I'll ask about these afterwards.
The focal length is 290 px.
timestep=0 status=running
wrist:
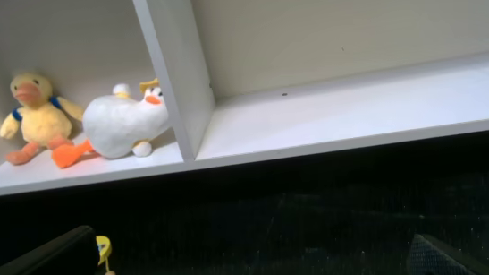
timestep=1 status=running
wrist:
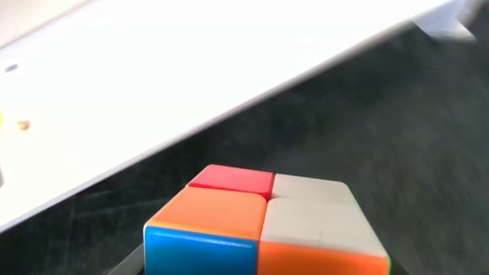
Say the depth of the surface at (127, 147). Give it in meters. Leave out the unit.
0.248
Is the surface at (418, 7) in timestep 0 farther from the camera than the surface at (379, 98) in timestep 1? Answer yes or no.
Yes.
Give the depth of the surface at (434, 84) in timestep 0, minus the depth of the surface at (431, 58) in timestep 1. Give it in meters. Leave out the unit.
0.068
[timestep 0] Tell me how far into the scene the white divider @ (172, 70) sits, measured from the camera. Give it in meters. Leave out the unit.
0.294
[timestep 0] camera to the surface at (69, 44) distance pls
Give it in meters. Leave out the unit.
0.437
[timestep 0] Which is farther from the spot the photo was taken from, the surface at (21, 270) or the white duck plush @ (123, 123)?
white duck plush @ (123, 123)
